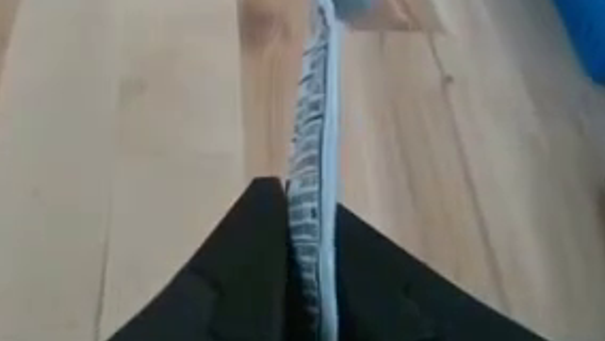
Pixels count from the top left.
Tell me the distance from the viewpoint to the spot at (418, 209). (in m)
The spot at (418, 209) sits 0.234m from the camera.

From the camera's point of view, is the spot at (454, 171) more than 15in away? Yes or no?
no

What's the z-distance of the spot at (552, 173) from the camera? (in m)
The z-distance from the camera to the spot at (552, 173) is 0.251m.

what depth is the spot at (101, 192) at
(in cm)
Relative to the camera, the spot at (101, 192) sits at a depth of 21.9cm.

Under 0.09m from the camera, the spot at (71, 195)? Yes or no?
no

